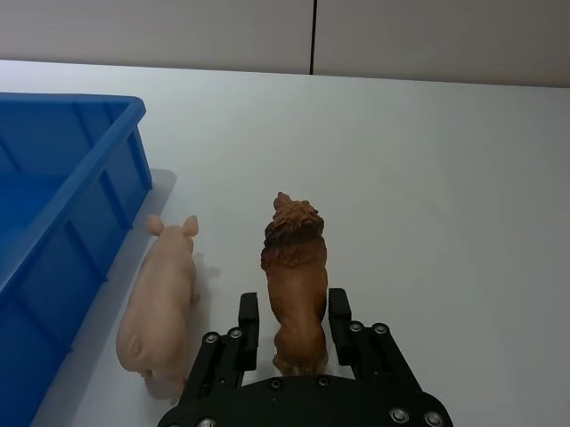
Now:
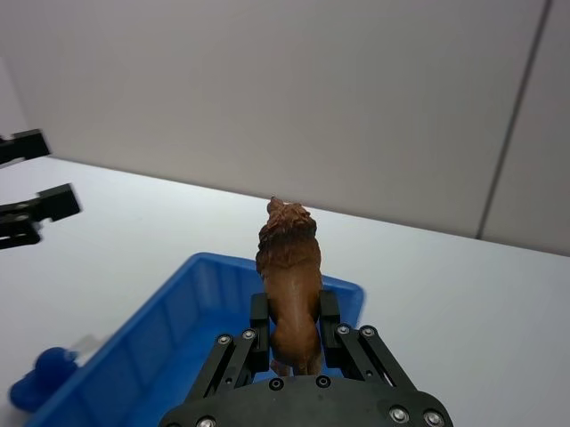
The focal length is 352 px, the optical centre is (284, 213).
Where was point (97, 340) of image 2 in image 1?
out of view
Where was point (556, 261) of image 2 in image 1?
[378, 82]
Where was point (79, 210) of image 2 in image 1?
out of view
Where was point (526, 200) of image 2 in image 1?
[347, 19]
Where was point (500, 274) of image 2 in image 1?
[326, 98]
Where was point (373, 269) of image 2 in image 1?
[196, 110]
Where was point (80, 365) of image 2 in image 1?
out of view
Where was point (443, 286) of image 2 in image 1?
[268, 115]
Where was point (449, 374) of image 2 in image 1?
[262, 185]
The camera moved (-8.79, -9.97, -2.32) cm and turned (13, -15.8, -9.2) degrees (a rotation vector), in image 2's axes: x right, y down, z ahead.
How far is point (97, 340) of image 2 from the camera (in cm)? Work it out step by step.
Match in image 1: out of view, so can't triangulate
Depth ≈ 37.0 cm
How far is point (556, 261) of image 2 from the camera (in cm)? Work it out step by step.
Match in image 1: (378, 82)
Lens distortion: small
With the camera's turn undone = (378, 82) rotated by (-13, 15.8, 9.2) degrees = (500, 182)
Parallax in y = 182 - 261 = -79 px
Pixels from centre = 182 - 213 = -31 px
Depth = (focal length · move down - pixels from centre · move ahead) / parallax = (352 · (-9.97) - (-31) · (-2.32)) / (-79) = (-3509.44 - 71.92) / (-79) = -3581.36 / (-79) = 45.3 cm
